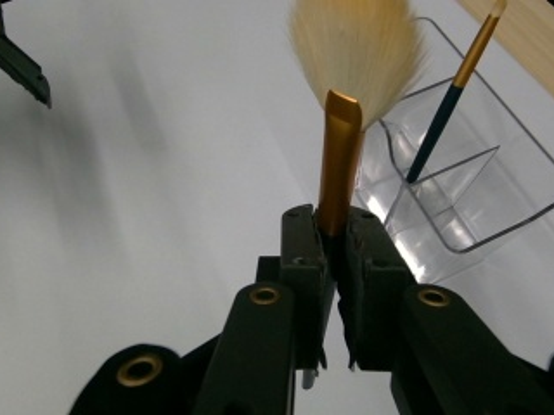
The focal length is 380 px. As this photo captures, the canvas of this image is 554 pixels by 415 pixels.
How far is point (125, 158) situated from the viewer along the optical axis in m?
0.319

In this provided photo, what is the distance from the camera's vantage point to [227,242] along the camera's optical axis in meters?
0.278

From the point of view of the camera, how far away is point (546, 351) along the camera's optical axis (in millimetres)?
224

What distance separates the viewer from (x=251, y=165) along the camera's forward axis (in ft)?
0.993

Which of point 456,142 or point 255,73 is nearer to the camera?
point 456,142

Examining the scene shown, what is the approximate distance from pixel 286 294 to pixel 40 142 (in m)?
0.346

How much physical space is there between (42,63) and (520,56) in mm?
463

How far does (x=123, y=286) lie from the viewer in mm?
274

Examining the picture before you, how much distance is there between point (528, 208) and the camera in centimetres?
19.3

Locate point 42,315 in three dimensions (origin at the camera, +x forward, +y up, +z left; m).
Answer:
(0.272, -0.077, 0.167)

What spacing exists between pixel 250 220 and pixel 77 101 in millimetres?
207

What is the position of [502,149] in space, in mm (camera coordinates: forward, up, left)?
(196, 31, -120)

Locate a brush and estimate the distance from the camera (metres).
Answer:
(341, 156), 0.084 metres

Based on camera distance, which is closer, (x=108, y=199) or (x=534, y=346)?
(x=534, y=346)

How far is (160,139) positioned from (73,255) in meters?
0.114

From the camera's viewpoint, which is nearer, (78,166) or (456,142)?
(456,142)

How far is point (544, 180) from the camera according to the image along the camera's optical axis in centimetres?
17.6

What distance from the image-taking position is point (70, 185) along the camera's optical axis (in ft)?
1.032
